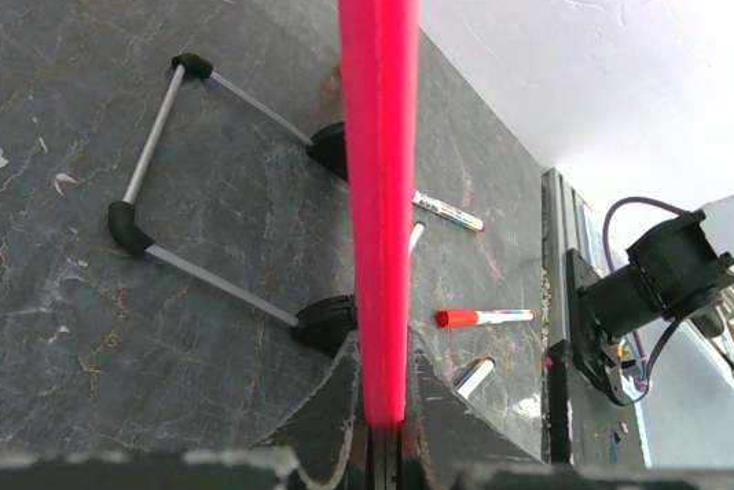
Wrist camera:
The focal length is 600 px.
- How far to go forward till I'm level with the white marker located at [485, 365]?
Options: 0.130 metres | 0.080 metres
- 0.130 metres
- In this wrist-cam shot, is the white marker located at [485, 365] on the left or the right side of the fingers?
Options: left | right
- right
